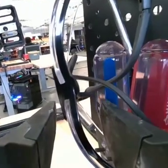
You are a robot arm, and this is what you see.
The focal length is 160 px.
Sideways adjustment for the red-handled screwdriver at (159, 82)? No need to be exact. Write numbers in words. right by six centimetres
